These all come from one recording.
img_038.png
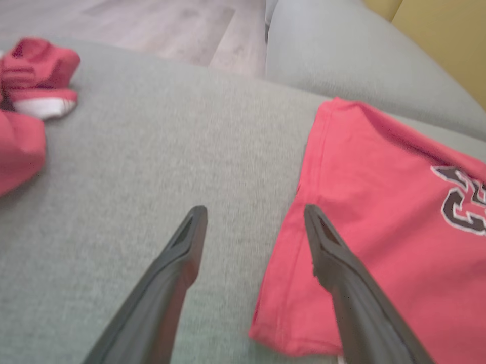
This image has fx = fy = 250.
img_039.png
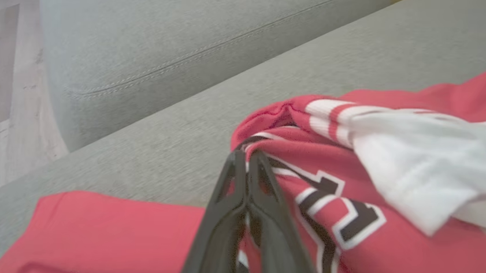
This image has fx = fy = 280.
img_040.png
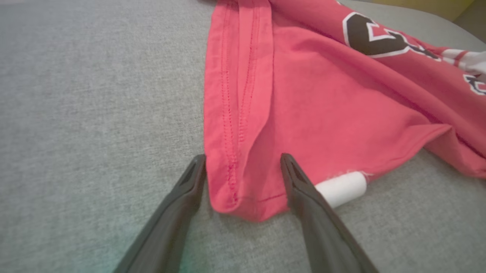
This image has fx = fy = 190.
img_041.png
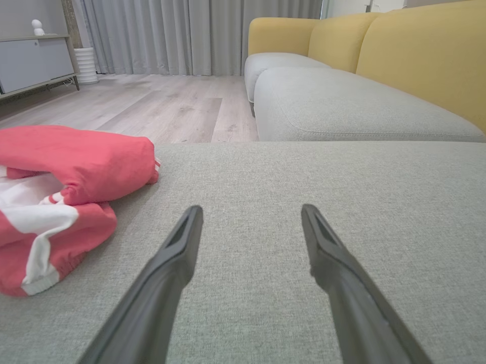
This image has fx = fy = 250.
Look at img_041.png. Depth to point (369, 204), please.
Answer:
247 mm
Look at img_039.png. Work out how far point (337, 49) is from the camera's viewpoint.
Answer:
263 mm
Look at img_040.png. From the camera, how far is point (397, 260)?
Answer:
96 mm
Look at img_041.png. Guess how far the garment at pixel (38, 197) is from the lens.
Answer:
191 mm
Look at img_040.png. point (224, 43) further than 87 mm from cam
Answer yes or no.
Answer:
yes
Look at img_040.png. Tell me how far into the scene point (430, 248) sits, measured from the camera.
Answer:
103 mm
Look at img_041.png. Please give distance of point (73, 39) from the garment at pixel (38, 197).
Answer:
3439 mm
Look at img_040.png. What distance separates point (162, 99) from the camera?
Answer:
111 mm
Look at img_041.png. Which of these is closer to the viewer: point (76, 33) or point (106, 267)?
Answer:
point (106, 267)
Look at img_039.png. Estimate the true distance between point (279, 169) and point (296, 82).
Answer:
137 mm
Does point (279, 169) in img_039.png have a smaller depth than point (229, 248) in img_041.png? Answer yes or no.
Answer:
yes
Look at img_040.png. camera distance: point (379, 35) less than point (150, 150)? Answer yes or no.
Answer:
no
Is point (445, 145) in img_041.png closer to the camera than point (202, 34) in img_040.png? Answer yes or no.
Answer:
no
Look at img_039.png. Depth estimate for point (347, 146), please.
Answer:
108 mm
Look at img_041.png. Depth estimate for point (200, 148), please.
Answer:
399 mm
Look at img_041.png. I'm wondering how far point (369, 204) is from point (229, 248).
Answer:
150 mm
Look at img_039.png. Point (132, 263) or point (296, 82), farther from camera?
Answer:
point (296, 82)
